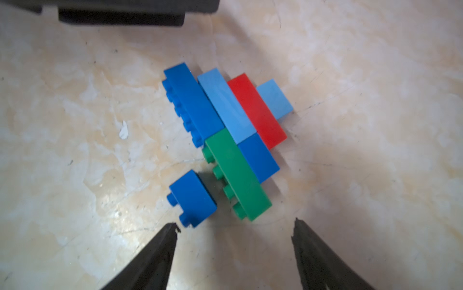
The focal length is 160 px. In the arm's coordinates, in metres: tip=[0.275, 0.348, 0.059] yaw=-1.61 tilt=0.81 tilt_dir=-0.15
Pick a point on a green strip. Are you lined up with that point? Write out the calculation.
Green strip: pixel (238, 173)
Where the gripper would land if lowered vertically: (227, 225)
Error right in the image ≈ 0.005 m
Error up in the image ≈ 0.037 m
Image right, in the arm's axes = (cos(yaw), sin(yaw)) = (cos(-1.61), sin(-1.61)) = (-0.039, -0.999)
Image up, in the arm's axes = (-sin(yaw), cos(yaw)) = (0.999, -0.039)
Move = error right × image right + error up × image up = 0.005 × (-0.039, -0.999) + 0.037 × (0.999, -0.039) = (0.037, -0.006) m
New position = tip + move = (0.275, 0.348) + (0.037, -0.006) = (0.312, 0.342) m
Length of the move = √(0.037² + (-0.006)²) = 0.037 m
Lined up (within 0.02 m)? 0.037 ≥ 0.02, so no
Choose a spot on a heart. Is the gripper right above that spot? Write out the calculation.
Heart: pixel (233, 125)
Where the gripper would land if lowered vertically: (227, 225)
Error right in the image ≈ 0.000 m
Error up in the image ≈ 0.072 m
Image right, in the arm's axes = (cos(yaw), sin(yaw)) = (cos(-1.61), sin(-1.61)) = (-0.039, -0.999)
Image up, in the arm's axes = (-sin(yaw), cos(yaw)) = (0.999, -0.039)
Move = error right × image right + error up × image up = 0.000 × (-0.039, -0.999) + 0.072 × (0.999, -0.039) = (0.072, -0.003) m
New position = tip + move = (0.275, 0.348) + (0.072, -0.003) = (0.347, 0.345) m
Length of the move = √(0.072² + (-0.003)²) = 0.072 m
Lined up (within 0.02 m)? 0.072 ≥ 0.02, so no
